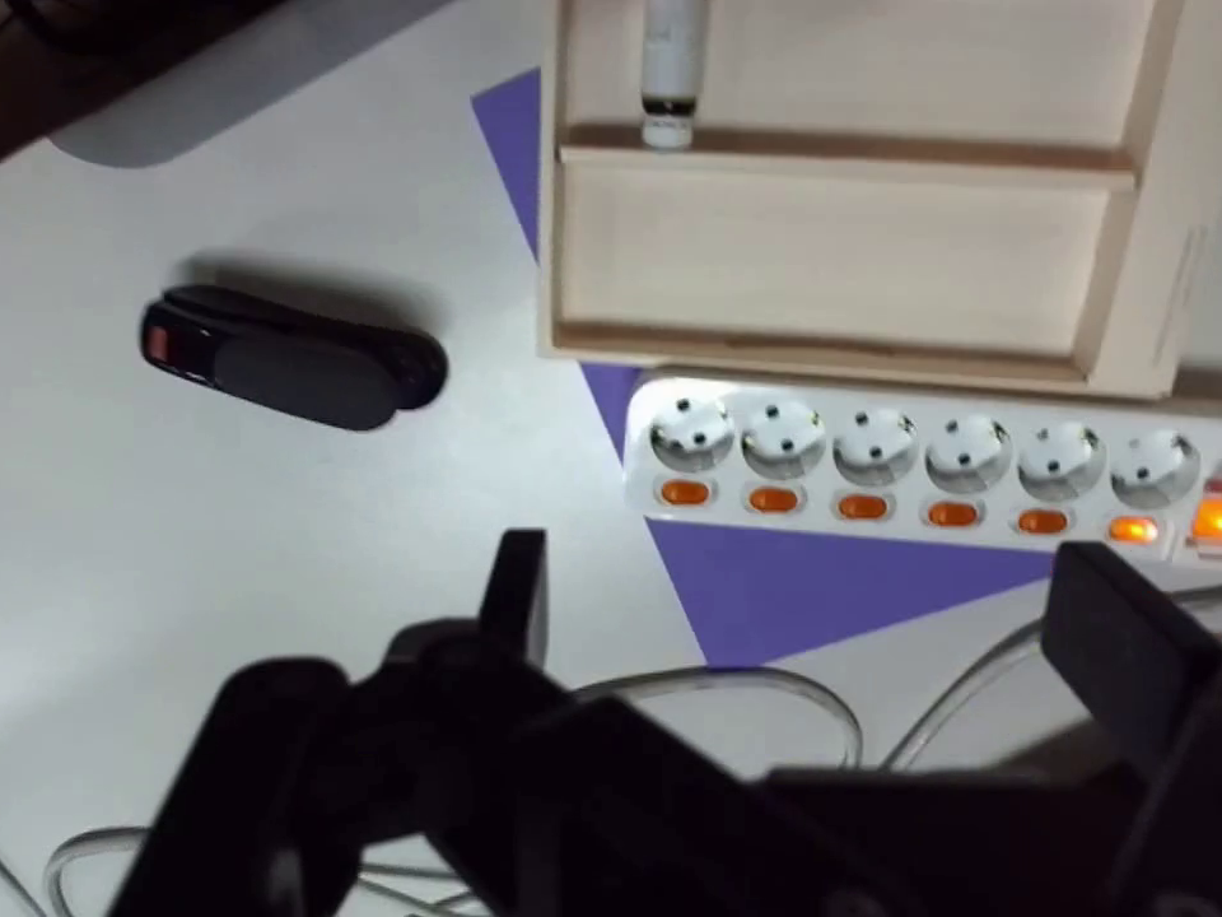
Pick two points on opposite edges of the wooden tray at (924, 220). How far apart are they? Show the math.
Actual span ≈ 28.0 cm
Opposite edges: (541, 198), (1218, 198)
Span in pixels = 1218 − 541 = 677 px
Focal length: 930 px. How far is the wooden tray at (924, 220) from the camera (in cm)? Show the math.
Distance = focal length × actual span / span in pixels = 930 × 28.0 / 677 = 38.5 cm
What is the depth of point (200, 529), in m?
0.498
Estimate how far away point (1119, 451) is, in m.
0.439
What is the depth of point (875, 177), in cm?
39.2
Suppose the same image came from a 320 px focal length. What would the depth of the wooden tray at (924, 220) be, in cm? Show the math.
Distance = focal length × actual span / span in pixels = 320 × 28.0 / 677 = 13.2 cm
